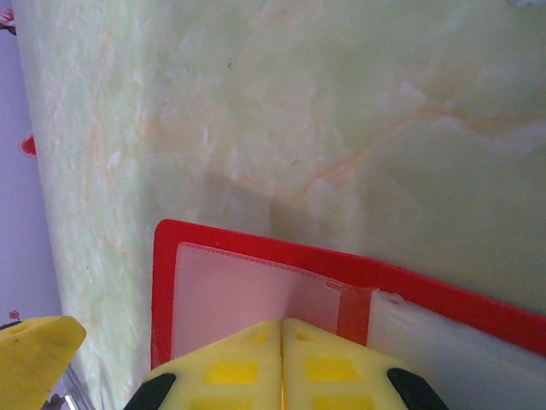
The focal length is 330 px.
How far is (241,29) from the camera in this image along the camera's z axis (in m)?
0.106

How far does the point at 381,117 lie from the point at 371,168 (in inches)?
0.47

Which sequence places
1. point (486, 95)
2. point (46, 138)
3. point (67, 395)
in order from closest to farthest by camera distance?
point (486, 95), point (46, 138), point (67, 395)

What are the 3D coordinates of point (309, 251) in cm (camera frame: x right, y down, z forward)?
(1.0, 1.3, 9.4)

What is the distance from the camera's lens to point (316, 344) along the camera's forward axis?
0.244 feet

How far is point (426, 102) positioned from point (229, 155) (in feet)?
0.233

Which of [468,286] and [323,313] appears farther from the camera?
[323,313]

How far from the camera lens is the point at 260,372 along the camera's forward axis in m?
0.064

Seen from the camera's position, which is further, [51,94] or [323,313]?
[51,94]

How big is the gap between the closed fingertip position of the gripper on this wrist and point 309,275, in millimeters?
18

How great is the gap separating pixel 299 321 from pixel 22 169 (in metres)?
0.563

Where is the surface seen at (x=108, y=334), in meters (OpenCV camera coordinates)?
(-0.143, 0.111, 0.283)

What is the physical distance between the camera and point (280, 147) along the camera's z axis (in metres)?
0.101

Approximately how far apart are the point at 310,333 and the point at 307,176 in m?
0.042

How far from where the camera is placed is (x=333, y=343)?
0.075m

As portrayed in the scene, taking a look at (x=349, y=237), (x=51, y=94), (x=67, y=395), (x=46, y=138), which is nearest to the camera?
(x=349, y=237)

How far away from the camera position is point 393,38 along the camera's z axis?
0.071 metres

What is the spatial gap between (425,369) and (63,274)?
444 mm

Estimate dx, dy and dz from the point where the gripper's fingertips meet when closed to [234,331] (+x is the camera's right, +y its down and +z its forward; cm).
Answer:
(-1.7, 1.0, 2.9)

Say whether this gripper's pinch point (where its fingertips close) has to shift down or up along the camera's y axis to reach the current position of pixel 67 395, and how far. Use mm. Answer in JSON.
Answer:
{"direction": "down", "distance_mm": 245}

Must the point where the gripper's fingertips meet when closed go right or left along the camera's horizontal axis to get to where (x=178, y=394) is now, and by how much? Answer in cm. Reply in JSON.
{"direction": "left", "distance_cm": 1.9}

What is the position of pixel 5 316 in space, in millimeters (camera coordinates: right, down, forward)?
(-401, 165, 488)

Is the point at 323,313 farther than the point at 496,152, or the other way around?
the point at 323,313

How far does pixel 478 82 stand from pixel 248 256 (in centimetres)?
8.0

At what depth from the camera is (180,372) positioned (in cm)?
6.4

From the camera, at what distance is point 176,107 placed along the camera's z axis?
0.144 meters

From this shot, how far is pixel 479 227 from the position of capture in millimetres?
64
